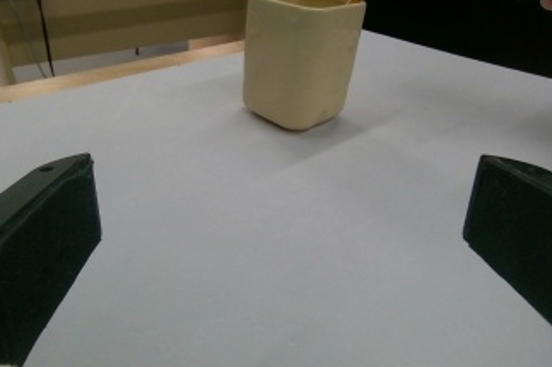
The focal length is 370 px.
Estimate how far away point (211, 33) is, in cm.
192.4
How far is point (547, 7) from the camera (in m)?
0.34
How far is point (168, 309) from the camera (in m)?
0.19
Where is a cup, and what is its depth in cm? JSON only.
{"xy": [303, 53], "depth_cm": 30.2}
